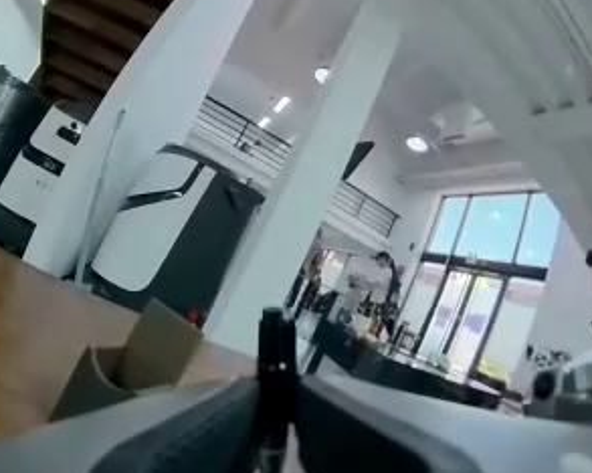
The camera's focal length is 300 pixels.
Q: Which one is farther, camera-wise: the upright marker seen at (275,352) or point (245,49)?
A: Point (245,49)
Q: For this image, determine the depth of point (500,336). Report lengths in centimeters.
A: 558.2 centimeters
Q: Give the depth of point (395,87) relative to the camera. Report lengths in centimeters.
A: 591.5 centimeters
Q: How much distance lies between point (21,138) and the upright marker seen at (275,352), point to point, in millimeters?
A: 2688 millimeters
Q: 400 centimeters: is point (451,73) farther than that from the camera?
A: No
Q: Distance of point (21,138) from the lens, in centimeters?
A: 169.5 centimeters
